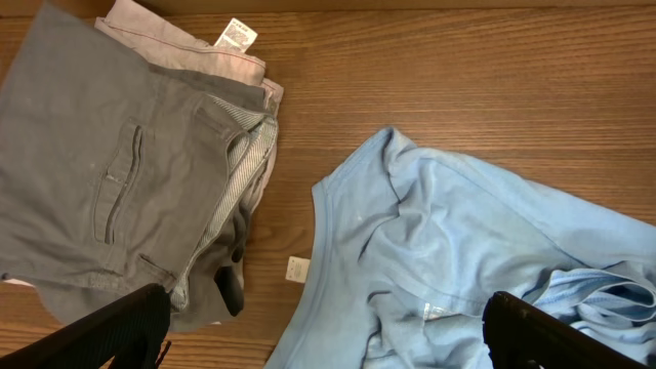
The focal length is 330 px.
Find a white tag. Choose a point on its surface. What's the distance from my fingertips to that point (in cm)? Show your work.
Where the fingertips would meet: pixel (325, 303), depth ≈ 9.5 cm
White tag: pixel (238, 37), depth ≈ 39.4 cm
Forward = object depth − fingertip depth = 39.4 − 9.5 = 29.9 cm
Right of the fingertips ≈ -10.7 cm
Down from the fingertips ≈ -21.0 cm
Total distance = √(forward² + right² + down²) = √(29.9² + (-10.7)² + (-21.0)²) = 38.1 cm
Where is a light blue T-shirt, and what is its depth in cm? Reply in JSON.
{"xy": [443, 232], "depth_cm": 35.4}
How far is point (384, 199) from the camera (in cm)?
36.5
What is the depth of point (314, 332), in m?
0.359
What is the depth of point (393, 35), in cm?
38.2
